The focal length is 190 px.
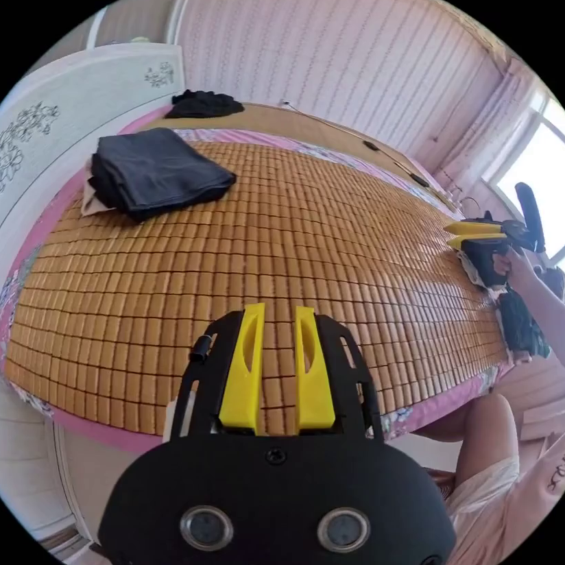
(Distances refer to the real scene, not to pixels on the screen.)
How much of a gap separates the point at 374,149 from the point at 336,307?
1622 mm

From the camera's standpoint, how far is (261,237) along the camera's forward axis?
42.5cm

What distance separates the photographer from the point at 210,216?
426 millimetres

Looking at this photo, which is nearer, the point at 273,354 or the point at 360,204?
the point at 273,354

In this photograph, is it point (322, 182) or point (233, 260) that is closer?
point (233, 260)

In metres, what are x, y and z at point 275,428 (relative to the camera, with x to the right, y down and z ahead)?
(-0.011, 0.211, 0.231)

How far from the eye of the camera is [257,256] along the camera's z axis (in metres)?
0.395

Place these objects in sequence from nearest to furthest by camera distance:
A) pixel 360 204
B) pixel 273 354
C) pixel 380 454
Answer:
pixel 380 454 → pixel 273 354 → pixel 360 204

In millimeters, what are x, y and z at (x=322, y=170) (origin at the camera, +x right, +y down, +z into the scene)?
(165, -474, 734)

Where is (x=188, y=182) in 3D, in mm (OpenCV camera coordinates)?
(-231, -253, 414)

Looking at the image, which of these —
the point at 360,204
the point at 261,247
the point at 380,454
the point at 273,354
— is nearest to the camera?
the point at 380,454

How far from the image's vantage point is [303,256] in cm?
42.3

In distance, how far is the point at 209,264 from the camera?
355 millimetres

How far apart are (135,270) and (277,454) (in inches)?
15.45

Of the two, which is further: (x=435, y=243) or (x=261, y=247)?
(x=435, y=243)

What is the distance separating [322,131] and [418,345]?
149.9 centimetres

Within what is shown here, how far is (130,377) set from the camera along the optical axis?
0.215 metres

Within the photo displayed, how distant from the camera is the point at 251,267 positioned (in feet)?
1.227

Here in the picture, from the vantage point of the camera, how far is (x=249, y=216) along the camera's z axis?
1.492 ft

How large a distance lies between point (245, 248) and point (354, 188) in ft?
1.915

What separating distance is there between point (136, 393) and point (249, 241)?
0.353 m

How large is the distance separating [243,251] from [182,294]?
0.489ft

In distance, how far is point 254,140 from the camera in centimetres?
79.7
